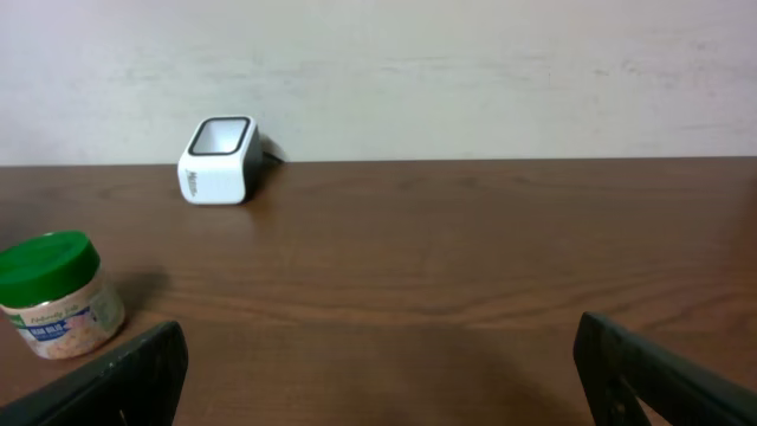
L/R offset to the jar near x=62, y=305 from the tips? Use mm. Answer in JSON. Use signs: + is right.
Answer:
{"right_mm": -230}
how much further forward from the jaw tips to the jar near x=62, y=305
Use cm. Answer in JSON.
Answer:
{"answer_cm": 15.1}
